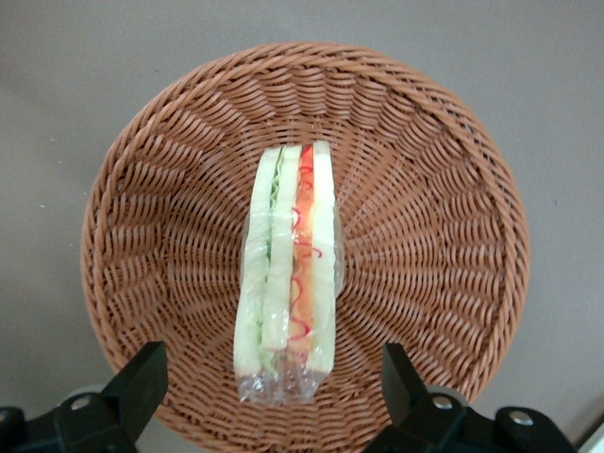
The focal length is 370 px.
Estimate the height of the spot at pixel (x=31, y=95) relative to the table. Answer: 0.0 cm
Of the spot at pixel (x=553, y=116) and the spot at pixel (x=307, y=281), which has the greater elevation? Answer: the spot at pixel (x=307, y=281)
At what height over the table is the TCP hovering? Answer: 13.3 cm
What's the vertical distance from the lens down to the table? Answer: 28.5 cm
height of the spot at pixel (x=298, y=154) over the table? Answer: 3.7 cm
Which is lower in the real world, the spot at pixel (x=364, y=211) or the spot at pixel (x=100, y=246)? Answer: the spot at pixel (x=364, y=211)
